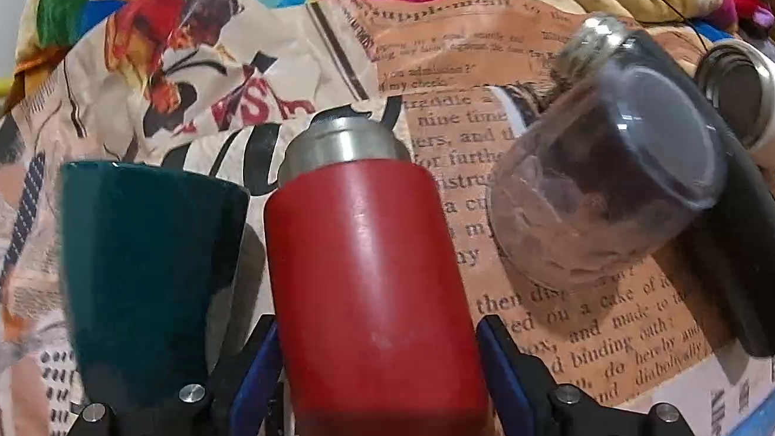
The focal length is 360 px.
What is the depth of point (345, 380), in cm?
7.9
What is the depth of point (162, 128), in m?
0.241
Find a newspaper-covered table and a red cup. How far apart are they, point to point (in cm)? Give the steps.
Newspaper-covered table: at (588, 323), depth ≈ 14.1 cm
Red cup: at (375, 323), depth ≈ 8.3 cm
Difference across the image ≈ 9.6 cm
Depth difference = 14.1 − 8.3 = 5.8 cm
Straight-line distance = √(difference across the image² + depth difference²) = √(9.6² + 5.8²) = 11.2 cm
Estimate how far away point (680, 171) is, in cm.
7.5
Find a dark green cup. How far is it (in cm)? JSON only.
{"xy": [145, 275], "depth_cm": 8.4}
